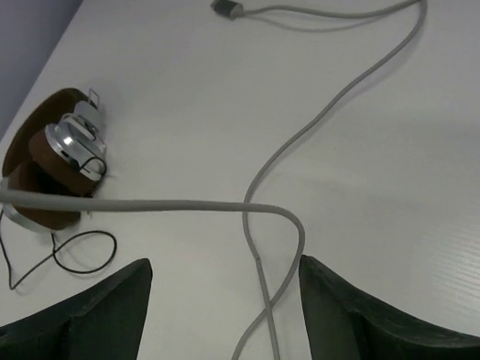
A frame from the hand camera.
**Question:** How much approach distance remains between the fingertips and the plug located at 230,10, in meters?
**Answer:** Looks like 0.350 m.

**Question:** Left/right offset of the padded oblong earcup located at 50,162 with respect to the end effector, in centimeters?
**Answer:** Probably 17.8 cm left.

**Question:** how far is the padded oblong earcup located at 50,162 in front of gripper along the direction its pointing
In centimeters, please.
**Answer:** 19.2 cm or so.

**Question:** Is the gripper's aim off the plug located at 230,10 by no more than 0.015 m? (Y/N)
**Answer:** N

